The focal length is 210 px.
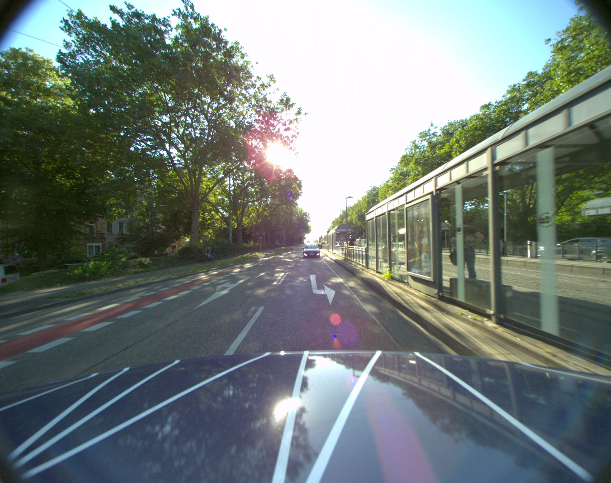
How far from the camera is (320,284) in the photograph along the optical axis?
8.41m

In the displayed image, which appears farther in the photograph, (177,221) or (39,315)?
(177,221)

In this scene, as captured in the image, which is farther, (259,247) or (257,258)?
(259,247)

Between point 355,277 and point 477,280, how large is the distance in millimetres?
4500

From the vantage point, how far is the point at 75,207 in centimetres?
1521

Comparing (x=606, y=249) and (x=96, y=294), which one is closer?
(x=96, y=294)

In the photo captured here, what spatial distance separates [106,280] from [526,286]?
1783 cm

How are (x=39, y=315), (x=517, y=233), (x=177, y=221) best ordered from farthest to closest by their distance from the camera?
(x=177, y=221), (x=517, y=233), (x=39, y=315)

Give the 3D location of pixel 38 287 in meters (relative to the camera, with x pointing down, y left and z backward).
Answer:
(1.73, 10.58, -8.45)

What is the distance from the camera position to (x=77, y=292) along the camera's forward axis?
8133mm

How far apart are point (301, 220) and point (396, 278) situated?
7281 centimetres

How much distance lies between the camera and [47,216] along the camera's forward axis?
1914 centimetres

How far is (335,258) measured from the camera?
19.8 meters

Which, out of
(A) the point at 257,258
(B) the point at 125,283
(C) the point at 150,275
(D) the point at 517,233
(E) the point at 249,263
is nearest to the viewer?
(B) the point at 125,283

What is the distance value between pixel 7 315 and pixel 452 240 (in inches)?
450

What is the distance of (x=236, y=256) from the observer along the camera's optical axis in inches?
1041

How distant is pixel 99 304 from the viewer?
22.3ft

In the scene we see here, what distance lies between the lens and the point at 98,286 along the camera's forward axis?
9340 mm

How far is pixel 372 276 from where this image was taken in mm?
8682

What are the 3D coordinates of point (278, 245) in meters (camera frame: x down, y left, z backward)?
(0.50, 8.73, -66.20)

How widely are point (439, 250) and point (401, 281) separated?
3.26m

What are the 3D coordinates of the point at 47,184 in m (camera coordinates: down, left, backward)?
(-4.04, 17.56, -14.56)

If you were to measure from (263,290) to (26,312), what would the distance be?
20.8ft
